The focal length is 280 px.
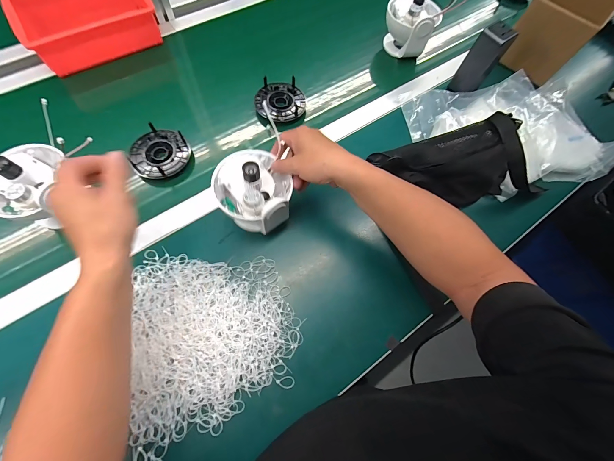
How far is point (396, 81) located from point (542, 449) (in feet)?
2.247

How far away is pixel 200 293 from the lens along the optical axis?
0.400 meters

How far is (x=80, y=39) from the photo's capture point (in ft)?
1.724

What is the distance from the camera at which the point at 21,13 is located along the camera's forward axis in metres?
0.515

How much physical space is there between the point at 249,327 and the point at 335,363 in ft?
0.444

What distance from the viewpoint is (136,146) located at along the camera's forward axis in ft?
1.603

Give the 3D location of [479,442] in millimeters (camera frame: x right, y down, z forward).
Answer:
(119, 146, 189)

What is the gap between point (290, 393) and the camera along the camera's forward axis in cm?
38.1

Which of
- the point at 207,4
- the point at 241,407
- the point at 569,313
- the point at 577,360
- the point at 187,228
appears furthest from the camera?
the point at 207,4

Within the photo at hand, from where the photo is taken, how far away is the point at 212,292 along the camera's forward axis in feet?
1.323

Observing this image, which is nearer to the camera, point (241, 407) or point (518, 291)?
point (518, 291)

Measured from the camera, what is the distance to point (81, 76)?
1.855 ft

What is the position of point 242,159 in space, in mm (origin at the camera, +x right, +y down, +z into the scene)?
(-100, -109, 427)

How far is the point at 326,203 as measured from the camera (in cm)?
50.9

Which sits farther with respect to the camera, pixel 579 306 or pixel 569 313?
pixel 579 306

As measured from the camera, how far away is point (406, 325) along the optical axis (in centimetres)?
43.2

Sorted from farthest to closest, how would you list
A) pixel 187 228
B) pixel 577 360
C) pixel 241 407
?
1. pixel 187 228
2. pixel 241 407
3. pixel 577 360

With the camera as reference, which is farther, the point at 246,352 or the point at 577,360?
the point at 246,352

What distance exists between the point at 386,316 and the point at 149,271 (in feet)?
1.234

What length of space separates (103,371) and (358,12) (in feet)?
2.832

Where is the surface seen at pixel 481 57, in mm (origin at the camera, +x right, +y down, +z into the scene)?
(319, -316, 502)

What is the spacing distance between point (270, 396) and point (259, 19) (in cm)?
86.8

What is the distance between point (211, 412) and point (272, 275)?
0.198 meters
